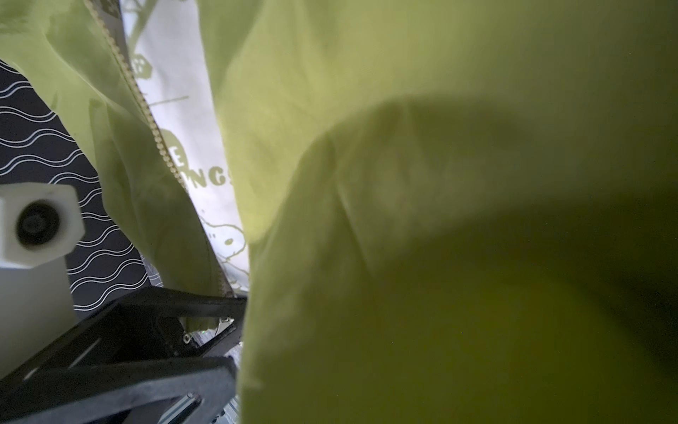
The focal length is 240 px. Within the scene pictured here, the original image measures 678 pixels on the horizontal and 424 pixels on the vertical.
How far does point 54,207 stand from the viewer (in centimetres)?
11.5

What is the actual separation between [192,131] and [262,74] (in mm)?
44

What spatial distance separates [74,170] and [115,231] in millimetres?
140

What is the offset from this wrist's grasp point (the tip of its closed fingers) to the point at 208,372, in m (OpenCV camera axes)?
(-0.048, 0.014, 0.004)

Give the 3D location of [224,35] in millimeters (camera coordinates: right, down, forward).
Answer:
(-31, -49, 72)

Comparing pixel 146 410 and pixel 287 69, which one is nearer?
pixel 287 69

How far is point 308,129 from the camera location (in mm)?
70

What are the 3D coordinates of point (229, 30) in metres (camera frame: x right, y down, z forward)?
(-0.029, -0.049, 0.071)

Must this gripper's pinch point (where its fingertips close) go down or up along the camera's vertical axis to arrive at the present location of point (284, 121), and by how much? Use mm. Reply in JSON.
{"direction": "up", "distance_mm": 75}

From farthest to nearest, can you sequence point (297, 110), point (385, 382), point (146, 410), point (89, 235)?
1. point (89, 235)
2. point (146, 410)
3. point (297, 110)
4. point (385, 382)

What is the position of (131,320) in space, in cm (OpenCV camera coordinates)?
(-11.5, 6.3, 13.9)

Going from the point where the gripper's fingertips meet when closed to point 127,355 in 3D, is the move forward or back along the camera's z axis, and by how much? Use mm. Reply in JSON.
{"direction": "forward", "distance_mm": 46}

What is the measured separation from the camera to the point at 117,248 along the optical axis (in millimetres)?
546

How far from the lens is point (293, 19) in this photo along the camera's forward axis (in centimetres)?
6.1

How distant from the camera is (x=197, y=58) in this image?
0.084m

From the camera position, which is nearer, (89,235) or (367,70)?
(367,70)

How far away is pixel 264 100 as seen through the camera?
0.074 meters

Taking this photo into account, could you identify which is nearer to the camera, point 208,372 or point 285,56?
point 285,56

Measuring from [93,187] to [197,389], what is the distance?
625 mm

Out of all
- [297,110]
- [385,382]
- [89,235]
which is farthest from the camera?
[89,235]

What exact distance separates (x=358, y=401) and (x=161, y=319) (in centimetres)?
14.2

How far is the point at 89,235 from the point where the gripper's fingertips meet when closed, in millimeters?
661

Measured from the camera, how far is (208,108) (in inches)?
3.60

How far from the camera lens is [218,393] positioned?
0.101 meters

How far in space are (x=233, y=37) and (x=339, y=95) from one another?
0.039m

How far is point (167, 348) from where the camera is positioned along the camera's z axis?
0.142m
